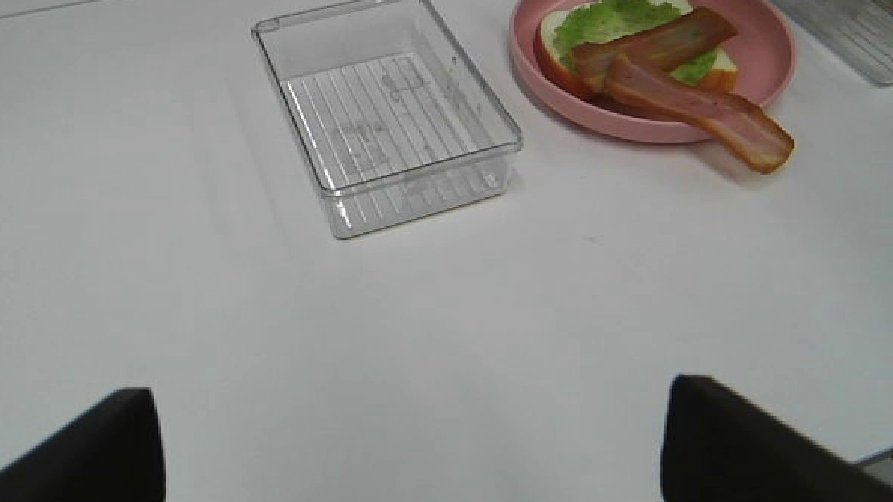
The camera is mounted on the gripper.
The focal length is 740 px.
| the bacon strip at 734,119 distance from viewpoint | 49.0 cm. |
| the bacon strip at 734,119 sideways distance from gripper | Right by 21.9 cm. |
